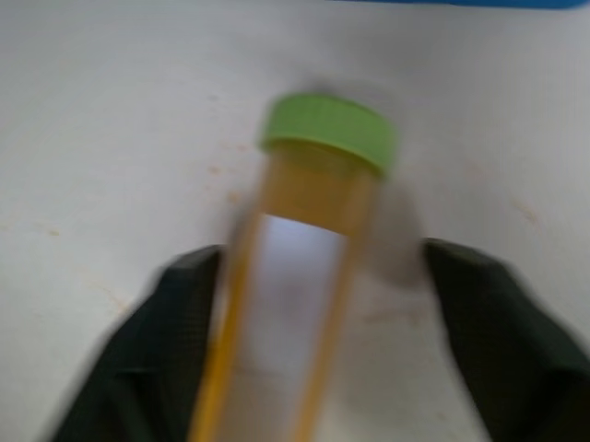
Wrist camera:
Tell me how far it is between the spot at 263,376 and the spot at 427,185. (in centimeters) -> about 7.3 centimetres
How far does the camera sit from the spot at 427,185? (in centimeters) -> about 11.2 centimetres
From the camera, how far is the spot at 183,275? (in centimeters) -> about 7.8 centimetres
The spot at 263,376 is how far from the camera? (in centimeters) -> about 9.0 centimetres
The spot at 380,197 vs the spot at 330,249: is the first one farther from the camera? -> yep
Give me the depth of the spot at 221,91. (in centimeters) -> about 12.6 centimetres
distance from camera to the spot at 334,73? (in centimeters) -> about 12.0 centimetres
